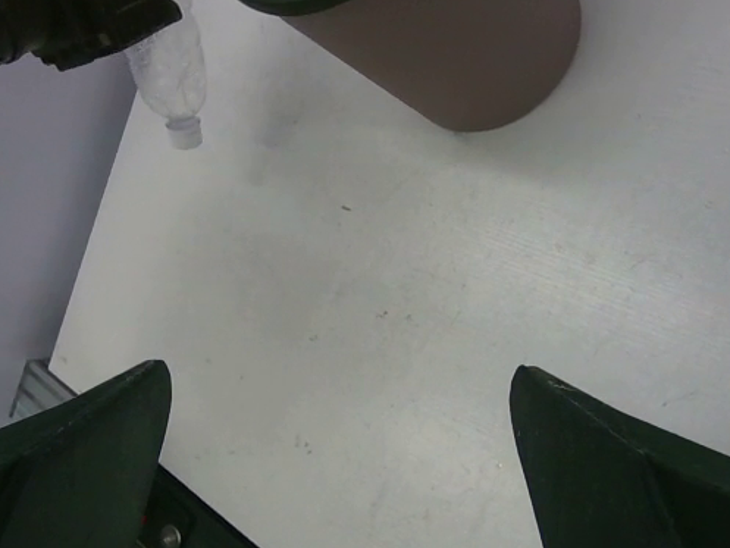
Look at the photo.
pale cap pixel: 185,134
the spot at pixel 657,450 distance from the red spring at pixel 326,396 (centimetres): not found
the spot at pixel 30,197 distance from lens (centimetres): 74.2
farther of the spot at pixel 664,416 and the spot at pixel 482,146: spot at pixel 482,146
